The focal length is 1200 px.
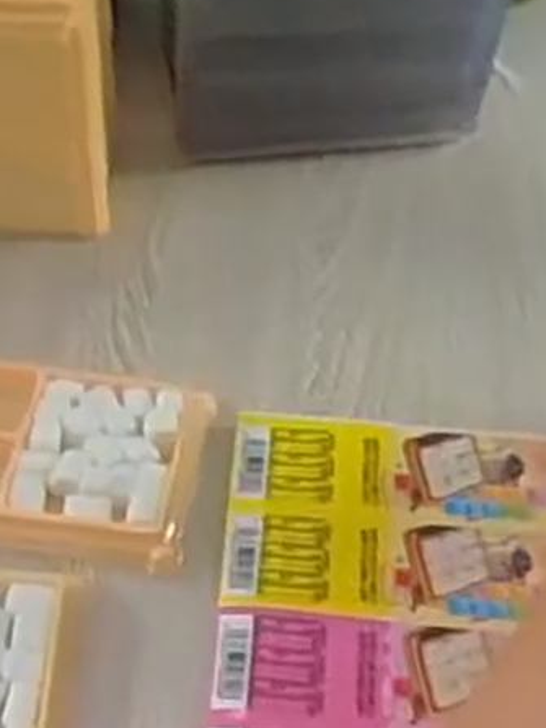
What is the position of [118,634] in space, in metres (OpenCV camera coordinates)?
(-0.050, 0.087, 0.382)

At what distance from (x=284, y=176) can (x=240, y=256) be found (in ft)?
0.140

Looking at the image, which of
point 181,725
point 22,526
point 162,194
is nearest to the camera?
point 181,725

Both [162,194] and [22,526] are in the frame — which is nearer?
[22,526]

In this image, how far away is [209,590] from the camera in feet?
1.309

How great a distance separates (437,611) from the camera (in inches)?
15.49

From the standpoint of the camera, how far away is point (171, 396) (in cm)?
44.2

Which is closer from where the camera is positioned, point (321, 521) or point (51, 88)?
point (321, 521)

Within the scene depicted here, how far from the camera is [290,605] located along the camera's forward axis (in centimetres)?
39.0

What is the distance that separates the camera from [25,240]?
0.525m

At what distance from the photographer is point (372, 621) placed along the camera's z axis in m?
0.388

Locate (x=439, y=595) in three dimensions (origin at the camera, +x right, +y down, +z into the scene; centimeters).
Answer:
(5.5, 7.7, 39.8)

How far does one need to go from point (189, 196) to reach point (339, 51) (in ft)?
0.309

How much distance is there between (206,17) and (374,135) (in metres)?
0.106

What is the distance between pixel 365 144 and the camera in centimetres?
56.9

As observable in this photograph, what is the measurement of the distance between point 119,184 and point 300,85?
0.311ft

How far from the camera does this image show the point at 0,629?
0.372 metres

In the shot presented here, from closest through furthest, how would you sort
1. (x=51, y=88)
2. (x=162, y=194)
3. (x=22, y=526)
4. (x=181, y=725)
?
(x=181, y=725)
(x=22, y=526)
(x=51, y=88)
(x=162, y=194)

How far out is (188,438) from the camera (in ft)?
1.425

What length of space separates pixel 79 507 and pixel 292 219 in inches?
8.69

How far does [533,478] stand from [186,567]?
0.421 ft

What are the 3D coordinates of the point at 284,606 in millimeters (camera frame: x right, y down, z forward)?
(4, 80, 390)

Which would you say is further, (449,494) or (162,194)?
(162,194)
